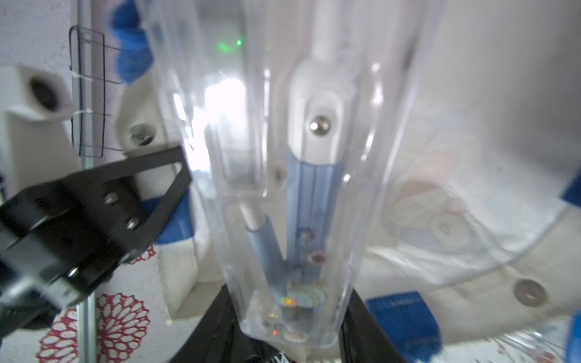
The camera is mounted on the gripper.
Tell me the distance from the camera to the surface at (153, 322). 589 mm.
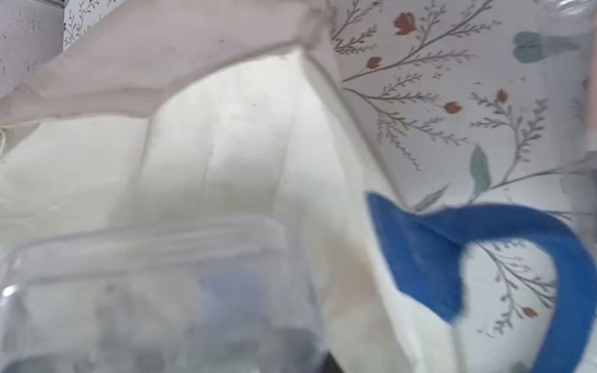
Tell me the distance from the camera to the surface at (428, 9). 352 mm.
